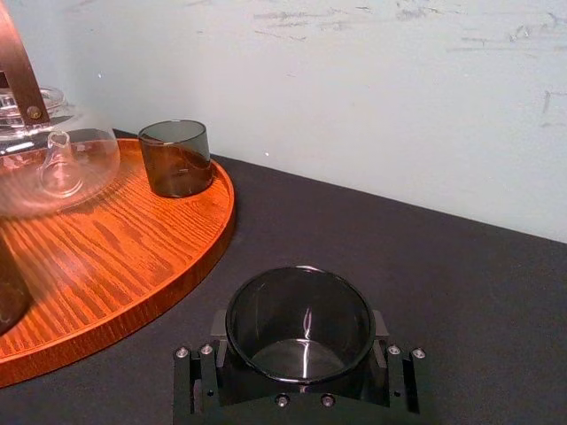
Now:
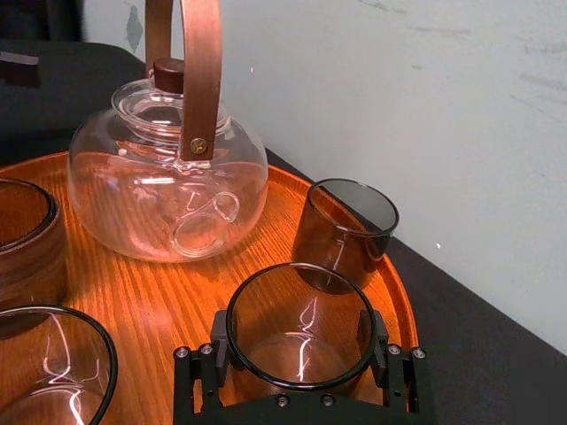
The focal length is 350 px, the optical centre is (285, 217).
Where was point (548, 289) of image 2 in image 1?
[329, 149]
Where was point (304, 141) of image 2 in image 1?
[156, 116]
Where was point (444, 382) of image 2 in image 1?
[262, 220]
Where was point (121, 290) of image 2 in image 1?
[16, 236]
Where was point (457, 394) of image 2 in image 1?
[270, 223]
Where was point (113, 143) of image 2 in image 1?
out of view
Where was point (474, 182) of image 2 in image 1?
[262, 97]
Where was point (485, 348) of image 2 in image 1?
[296, 198]
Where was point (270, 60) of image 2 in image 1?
[108, 62]
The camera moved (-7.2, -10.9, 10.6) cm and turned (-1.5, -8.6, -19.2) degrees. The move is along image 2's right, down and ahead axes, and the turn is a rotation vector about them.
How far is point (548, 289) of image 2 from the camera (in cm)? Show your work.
Same point in image 1: (329, 149)
Lens distortion: small
Corrected for the turn = (329, 149) rotated by (1.5, 8.6, 19.2) degrees = (406, 165)
Parallax in x = 406 - 548 = -142 px
Pixels from centre = 406 - 285 = 121 px
Depth = (focal length * move right - pixels from centre * move ahead) / parallax = (350 * (-7.2) - 121 * 10.6) / (-142) = (-2520 - 1282.6) / (-142) = -3802.6 / (-142) = 26.8 cm
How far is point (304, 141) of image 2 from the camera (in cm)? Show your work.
Same point in image 1: (156, 116)
Lens distortion: small
Corrected for the turn = (156, 116) rotated by (1.5, 8.6, 19.2) degrees = (251, 82)
Parallax in y = 82 - 141 = -59 px
Pixels from centre = 82 - 217 = -135 px
Depth = (focal length * move down - pixels from centre * move ahead) / parallax = (350 * (-10.9) - (-135) * 10.6) / (-59) = (-3815 - (-1431)) / (-59) = -2384 / (-59) = 40.4 cm
